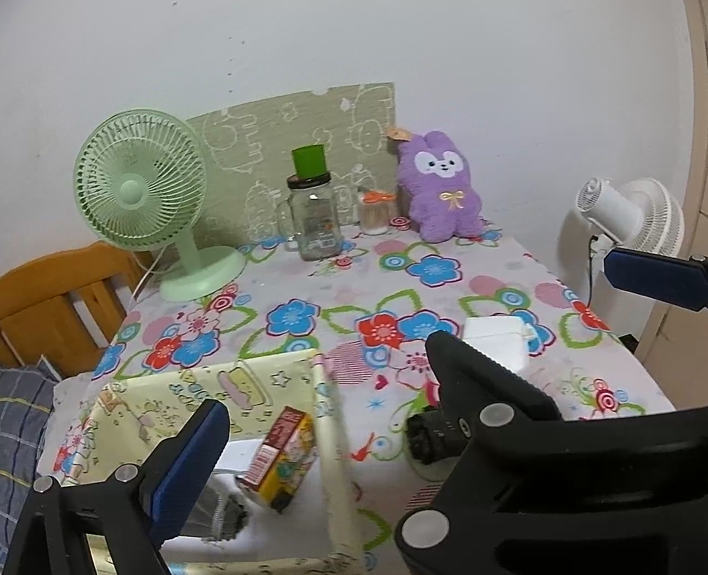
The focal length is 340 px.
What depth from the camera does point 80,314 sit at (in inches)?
26.43

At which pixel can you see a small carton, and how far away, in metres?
[283,458], 0.204 metres

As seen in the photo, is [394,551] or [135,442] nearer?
[394,551]

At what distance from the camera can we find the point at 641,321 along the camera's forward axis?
1051 millimetres

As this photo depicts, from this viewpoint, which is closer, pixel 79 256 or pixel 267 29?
pixel 267 29

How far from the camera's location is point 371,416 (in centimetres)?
29.2

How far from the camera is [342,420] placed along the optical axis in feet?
0.964

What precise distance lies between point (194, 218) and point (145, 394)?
0.988 ft

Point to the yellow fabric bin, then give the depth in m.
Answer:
(223, 392), 0.237 m

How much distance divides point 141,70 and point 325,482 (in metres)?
0.720

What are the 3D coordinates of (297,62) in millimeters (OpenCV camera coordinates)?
(-103, -416, 513)

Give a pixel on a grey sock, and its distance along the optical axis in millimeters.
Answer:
(217, 513), 180 millimeters

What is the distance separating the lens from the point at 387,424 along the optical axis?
283 millimetres

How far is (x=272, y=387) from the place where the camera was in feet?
0.785

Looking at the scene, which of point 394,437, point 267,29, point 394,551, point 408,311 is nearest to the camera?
point 394,551

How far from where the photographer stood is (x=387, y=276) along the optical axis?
0.497 meters

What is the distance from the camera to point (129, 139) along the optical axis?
0.338 m

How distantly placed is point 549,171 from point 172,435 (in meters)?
0.875

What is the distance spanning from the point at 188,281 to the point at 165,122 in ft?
0.900

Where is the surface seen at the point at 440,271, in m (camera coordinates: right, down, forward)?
(0.128, -0.025, 0.491)
